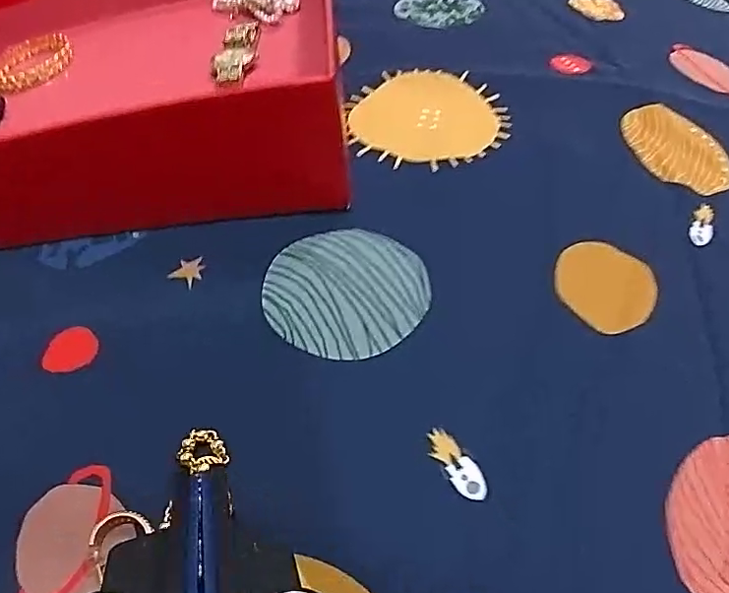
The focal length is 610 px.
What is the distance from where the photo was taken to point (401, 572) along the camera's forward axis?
0.420 ft

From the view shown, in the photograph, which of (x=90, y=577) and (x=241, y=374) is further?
(x=241, y=374)

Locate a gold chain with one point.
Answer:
[203, 452]

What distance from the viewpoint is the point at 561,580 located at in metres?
0.124

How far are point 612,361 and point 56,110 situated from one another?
280 mm

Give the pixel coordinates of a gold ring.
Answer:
(122,529)

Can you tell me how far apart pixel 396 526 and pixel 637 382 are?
7.8 centimetres

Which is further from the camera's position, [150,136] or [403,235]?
[403,235]

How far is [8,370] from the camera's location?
170 millimetres

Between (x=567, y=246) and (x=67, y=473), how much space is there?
0.166m

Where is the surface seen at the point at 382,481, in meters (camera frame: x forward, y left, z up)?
(0.143, -0.005, -0.044)

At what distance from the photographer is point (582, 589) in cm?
12.2

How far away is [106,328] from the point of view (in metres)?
0.178

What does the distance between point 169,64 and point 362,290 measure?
19.3 centimetres

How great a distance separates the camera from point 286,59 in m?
0.282

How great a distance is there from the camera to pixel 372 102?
0.818ft

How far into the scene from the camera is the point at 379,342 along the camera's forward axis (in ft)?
0.557

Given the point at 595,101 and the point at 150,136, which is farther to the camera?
the point at 595,101

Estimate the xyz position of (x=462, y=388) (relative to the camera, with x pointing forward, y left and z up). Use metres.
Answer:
(0.159, -0.026, -0.024)
